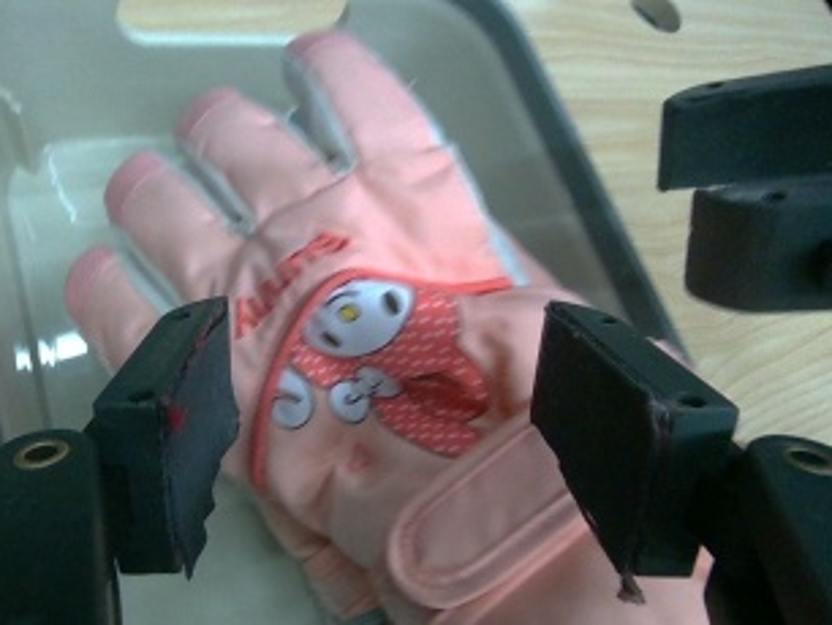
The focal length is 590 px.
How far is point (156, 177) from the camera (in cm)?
16.1
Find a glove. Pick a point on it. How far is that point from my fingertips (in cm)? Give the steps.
Where the fingertips would meet: at (382, 365), depth ≈ 11.4 cm
Glove: at (368, 338), depth ≈ 12.5 cm
Forward = object depth - fingertip depth = 12.5 - 11.4 = 1.1 cm
Right of the fingertips ≈ -0.2 cm
Down from the fingertips ≈ -0.5 cm
Distance = sqrt(forward^2 + right^2 + down^2) = sqrt(1.1^2 + (-0.2)^2 + (-0.5)^2) = 1.2 cm
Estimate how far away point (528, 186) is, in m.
0.222
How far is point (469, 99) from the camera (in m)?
0.239
